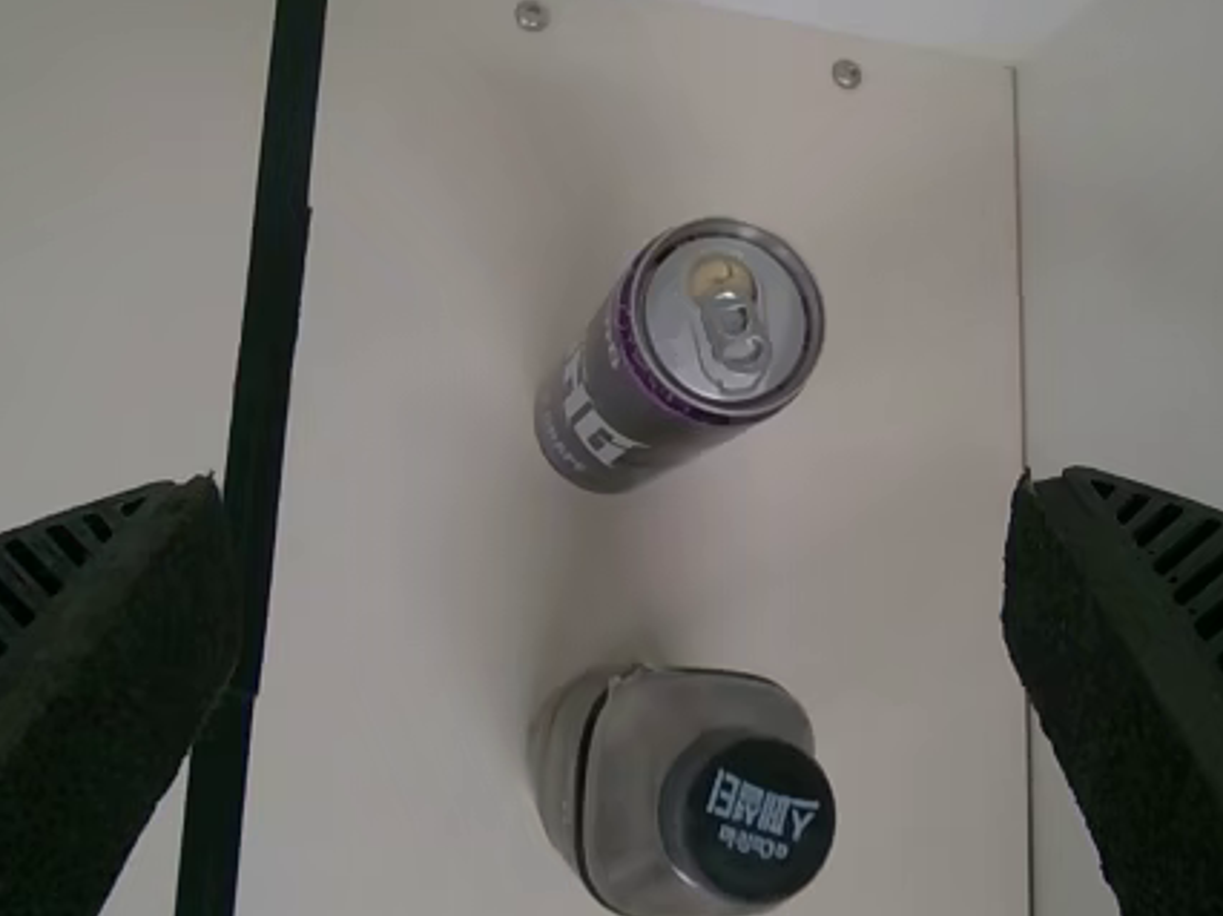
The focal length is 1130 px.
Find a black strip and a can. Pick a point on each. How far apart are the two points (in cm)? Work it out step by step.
Black strip: pixel (282, 202), depth ≈ 41.8 cm
Can: pixel (704, 340), depth ≈ 29.6 cm
Difference across the image ≈ 16.8 cm
Depth difference = 41.8 - 29.6 = 12.2 cm
Distance = √(difference across the image² + depth difference²) = √(16.8² + 12.2²) = 20.8 cm
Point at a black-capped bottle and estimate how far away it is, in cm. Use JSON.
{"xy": [684, 793], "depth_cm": 26.1}
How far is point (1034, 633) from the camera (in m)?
0.108
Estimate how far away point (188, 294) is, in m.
0.402
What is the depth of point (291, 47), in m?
0.429
